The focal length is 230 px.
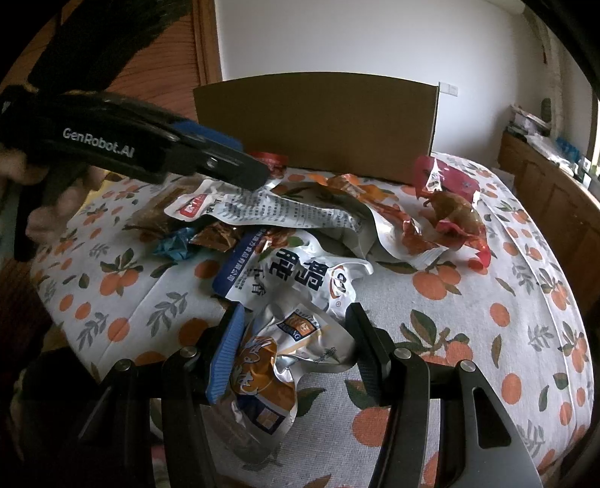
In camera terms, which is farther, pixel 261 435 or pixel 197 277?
pixel 197 277

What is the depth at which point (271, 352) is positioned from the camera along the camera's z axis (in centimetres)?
8.1

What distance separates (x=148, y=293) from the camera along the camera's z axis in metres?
0.139

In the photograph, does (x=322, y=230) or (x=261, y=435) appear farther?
(x=322, y=230)

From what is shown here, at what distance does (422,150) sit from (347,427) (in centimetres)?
25.5

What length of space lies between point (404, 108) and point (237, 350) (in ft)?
0.820

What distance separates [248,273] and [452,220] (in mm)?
155

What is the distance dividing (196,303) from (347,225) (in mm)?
113

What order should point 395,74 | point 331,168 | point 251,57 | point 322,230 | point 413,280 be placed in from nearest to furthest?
1. point 413,280
2. point 322,230
3. point 331,168
4. point 395,74
5. point 251,57

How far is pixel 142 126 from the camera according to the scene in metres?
0.062

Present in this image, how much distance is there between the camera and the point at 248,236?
0.489ft

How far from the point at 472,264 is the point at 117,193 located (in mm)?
465

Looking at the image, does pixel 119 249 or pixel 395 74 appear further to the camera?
pixel 395 74

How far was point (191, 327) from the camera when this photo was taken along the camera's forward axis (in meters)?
0.120

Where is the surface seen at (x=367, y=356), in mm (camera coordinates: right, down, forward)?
(26, 42, 77)

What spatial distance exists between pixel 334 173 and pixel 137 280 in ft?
0.776

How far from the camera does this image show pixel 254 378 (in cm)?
7.5

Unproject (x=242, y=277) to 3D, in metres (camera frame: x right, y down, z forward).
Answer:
(-0.034, 0.019, 0.132)

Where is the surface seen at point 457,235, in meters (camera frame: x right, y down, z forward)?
(0.119, -0.007, 0.147)

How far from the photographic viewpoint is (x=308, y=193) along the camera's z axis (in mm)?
232

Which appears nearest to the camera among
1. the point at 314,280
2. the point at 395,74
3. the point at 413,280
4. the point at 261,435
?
the point at 261,435

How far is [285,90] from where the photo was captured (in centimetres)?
21.7

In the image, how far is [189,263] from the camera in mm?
162
